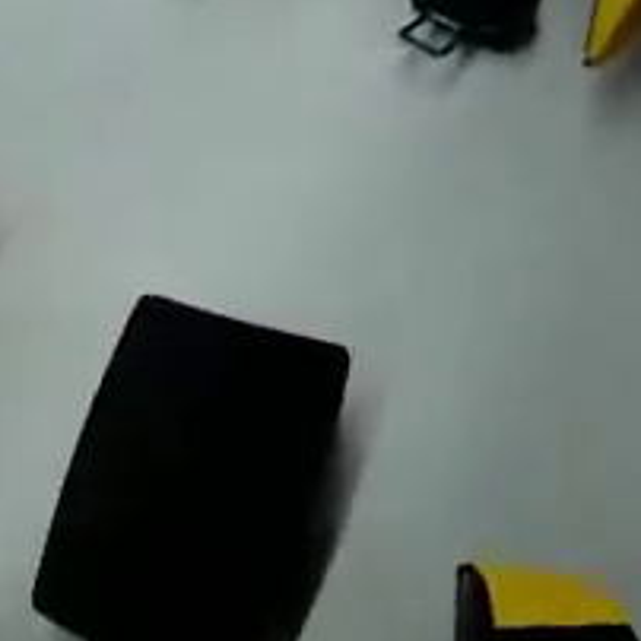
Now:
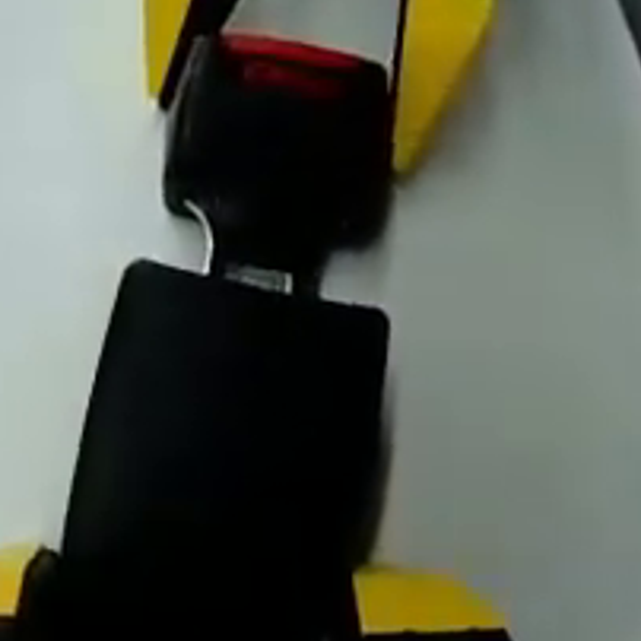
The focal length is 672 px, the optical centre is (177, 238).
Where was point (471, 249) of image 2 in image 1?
[501, 368]
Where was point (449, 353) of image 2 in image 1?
[456, 455]
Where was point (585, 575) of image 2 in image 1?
out of view
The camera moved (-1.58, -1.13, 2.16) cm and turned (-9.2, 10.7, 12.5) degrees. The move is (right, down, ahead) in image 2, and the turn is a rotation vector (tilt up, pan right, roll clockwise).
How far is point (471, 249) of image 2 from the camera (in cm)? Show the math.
Match in image 1: (501, 368)
Lens distortion: too large to triangulate
Depth by eye ≈ 15.5 cm
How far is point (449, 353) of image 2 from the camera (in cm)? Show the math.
Match in image 1: (456, 455)
Lens distortion: too large to triangulate
Depth by eye ≈ 14.2 cm
